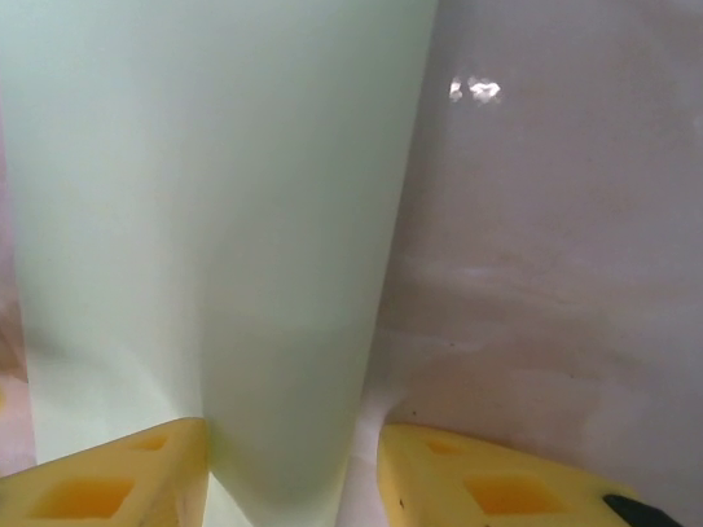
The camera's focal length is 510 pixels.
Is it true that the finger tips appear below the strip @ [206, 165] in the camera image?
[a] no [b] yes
b
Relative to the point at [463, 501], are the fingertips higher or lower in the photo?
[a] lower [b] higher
b
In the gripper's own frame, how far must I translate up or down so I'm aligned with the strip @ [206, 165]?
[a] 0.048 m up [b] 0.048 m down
a
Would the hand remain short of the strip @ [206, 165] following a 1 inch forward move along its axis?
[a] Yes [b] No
b
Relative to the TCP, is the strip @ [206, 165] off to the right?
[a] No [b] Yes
a
